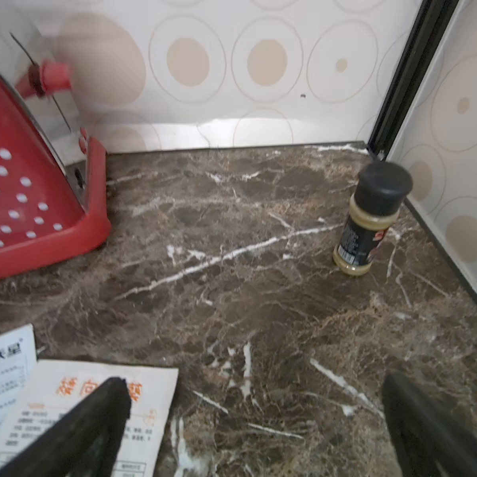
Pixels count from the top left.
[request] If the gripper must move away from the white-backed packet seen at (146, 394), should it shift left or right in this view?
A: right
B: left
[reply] A
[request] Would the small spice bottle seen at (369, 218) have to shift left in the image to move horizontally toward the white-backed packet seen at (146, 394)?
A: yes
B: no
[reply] A
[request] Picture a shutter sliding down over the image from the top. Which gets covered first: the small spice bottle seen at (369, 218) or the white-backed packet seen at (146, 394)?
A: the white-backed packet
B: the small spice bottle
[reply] B
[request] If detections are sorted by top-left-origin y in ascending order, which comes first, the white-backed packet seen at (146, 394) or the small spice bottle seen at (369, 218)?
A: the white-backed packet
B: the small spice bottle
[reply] B
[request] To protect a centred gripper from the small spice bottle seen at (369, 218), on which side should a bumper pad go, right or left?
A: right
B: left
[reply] A
